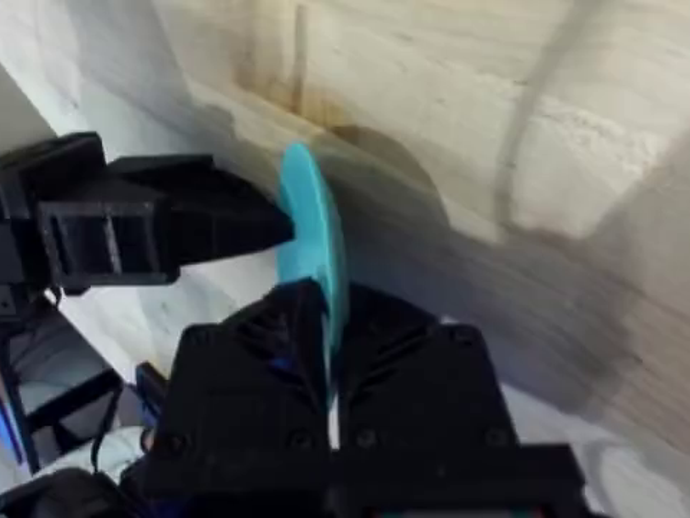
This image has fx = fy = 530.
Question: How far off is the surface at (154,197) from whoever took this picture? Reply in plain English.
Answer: Around 8.2 inches.

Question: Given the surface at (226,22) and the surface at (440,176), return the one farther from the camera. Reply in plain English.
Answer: The surface at (226,22) is further.

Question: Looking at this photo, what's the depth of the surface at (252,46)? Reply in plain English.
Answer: Around 9.3 inches.

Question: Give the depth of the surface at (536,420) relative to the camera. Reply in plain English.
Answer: Maybe 8.4 inches.

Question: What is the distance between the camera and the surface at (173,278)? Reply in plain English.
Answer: It's about 8.5 inches away.

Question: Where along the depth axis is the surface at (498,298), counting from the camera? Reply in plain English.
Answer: 8.0 inches.

